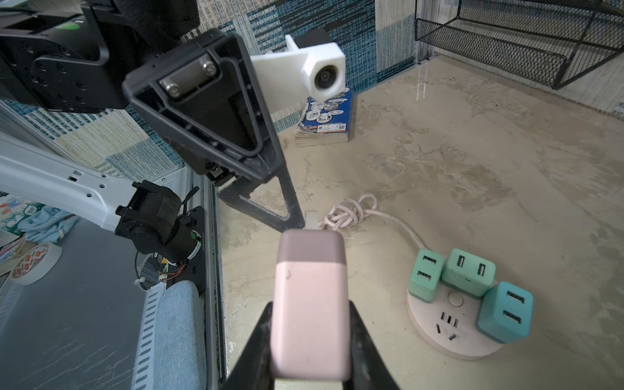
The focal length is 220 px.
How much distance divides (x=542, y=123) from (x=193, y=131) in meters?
0.56

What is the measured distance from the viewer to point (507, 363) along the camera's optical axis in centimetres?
22.8

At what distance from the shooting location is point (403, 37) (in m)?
0.65

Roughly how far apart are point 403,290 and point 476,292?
3.34 inches

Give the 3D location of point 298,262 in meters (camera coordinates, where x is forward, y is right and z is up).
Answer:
(0.078, -0.003, -0.023)

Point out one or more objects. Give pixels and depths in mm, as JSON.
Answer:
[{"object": "counter", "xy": [439, 168], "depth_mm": 395}, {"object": "round pink power strip", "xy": [448, 341], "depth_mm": 228}, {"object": "pink plug adapter", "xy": [311, 304], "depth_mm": 73}]

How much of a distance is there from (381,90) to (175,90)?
596 mm

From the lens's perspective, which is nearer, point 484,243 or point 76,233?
point 484,243

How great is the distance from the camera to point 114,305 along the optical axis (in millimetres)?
408

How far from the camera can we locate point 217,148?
10.8 centimetres

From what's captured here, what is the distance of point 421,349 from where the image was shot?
253 millimetres

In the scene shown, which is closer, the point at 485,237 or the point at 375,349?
the point at 375,349

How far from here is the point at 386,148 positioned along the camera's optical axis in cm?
46.4

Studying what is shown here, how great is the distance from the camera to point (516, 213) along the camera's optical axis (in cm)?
31.4

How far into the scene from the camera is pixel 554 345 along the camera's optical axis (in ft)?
0.74

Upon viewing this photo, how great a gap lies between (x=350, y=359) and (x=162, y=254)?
1.372ft

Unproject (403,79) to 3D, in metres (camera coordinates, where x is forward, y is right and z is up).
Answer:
(0.604, 0.262, 0.290)

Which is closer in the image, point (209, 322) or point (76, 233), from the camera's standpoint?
point (209, 322)
